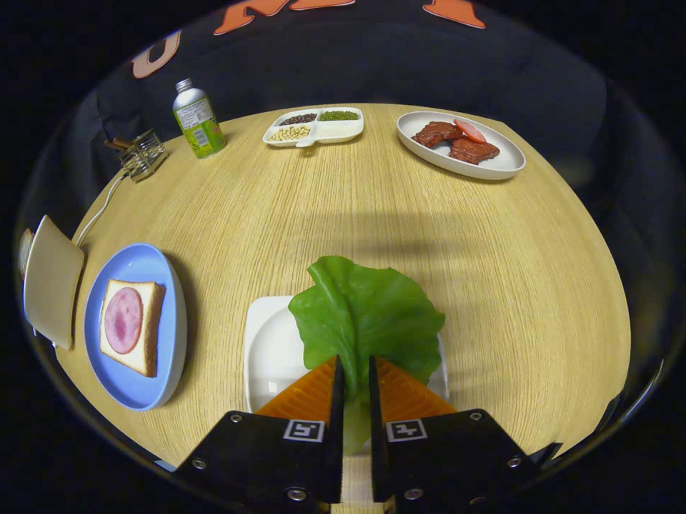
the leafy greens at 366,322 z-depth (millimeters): 144
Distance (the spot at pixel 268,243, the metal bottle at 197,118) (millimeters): 304
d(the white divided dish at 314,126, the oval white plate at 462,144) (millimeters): 227
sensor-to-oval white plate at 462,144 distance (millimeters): 250
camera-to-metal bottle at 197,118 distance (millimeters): 261
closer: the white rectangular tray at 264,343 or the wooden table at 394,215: white rectangular tray
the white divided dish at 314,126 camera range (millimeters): 319
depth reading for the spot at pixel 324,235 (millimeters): 219
